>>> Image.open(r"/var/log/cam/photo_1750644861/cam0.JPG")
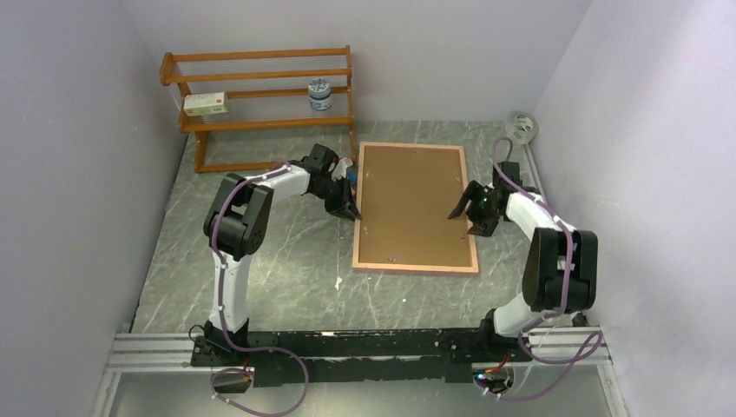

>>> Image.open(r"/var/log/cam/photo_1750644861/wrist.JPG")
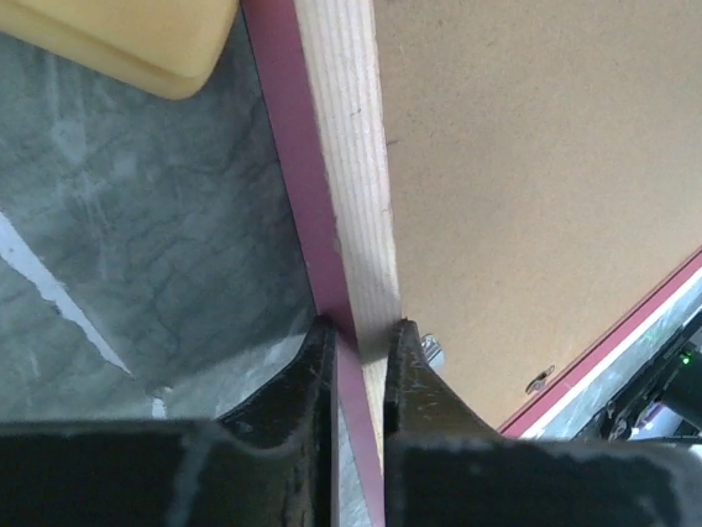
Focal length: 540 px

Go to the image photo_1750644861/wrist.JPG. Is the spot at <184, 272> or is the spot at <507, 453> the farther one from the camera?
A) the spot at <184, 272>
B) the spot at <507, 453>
A
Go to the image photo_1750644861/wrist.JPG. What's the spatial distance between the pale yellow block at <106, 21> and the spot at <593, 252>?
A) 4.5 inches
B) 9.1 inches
B
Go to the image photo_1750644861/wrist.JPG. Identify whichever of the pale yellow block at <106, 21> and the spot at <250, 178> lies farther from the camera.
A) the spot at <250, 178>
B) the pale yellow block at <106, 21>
A
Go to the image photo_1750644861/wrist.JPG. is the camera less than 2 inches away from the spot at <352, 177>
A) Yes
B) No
B
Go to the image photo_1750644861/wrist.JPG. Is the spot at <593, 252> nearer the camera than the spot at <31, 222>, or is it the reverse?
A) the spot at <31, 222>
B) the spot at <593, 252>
A
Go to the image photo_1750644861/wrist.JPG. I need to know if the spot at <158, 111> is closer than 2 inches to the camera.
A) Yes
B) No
B
